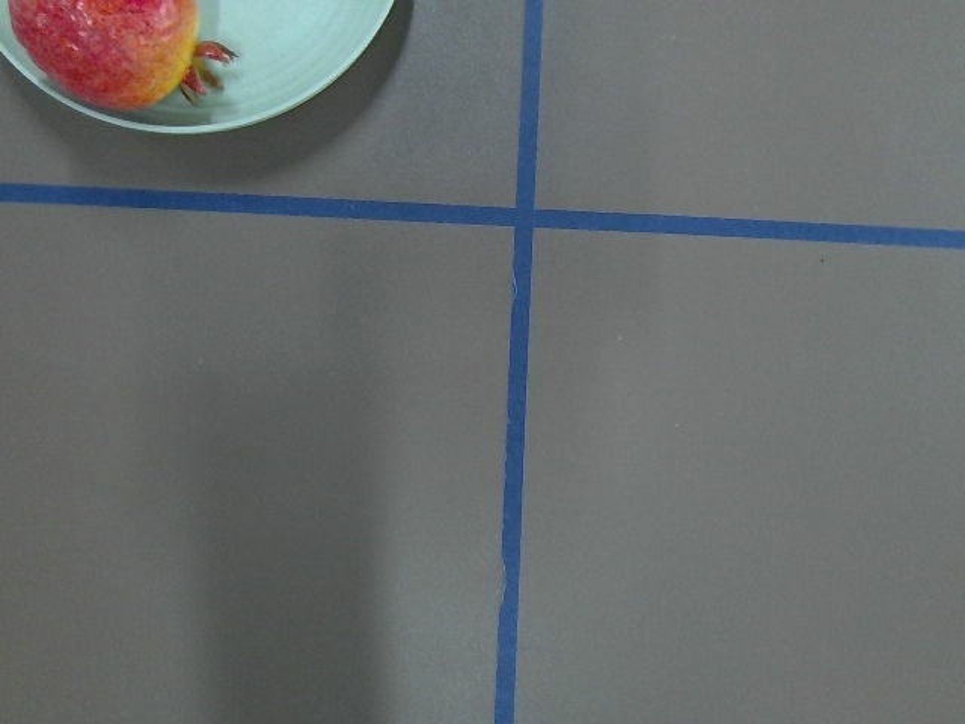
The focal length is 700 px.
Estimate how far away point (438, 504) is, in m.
0.37
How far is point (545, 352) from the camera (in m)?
0.38
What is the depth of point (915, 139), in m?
0.39
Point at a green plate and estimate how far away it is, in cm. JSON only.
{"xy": [293, 46], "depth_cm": 36.6}
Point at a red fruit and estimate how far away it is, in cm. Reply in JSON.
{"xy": [118, 53], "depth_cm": 30.0}
